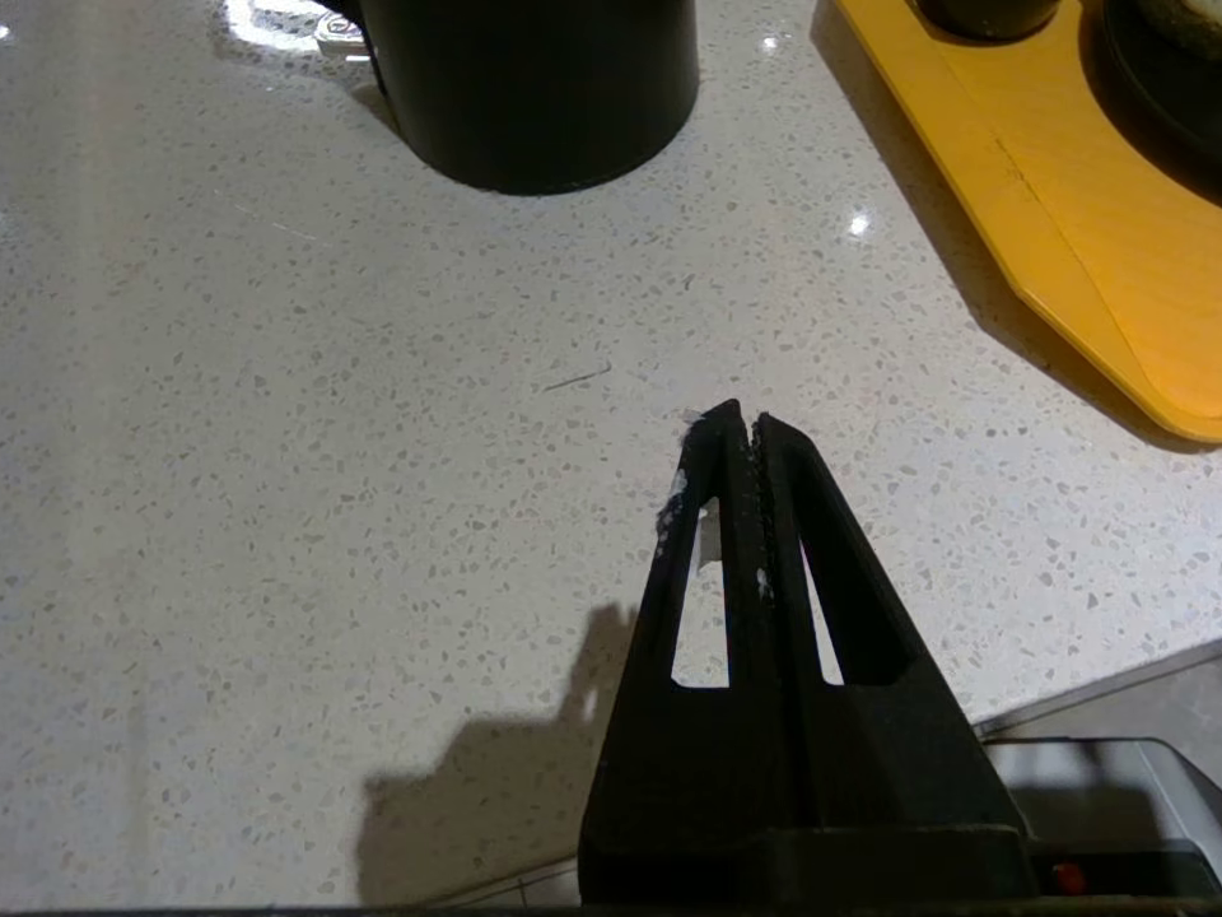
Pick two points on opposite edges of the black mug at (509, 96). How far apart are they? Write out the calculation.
Actual size ≈ 12.2 cm
Opposite edges: (386, 96), (694, 96)
Apparent size = 694 - 386 = 308 px
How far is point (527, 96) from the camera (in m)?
0.298
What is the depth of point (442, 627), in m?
0.263
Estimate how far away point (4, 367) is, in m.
0.308
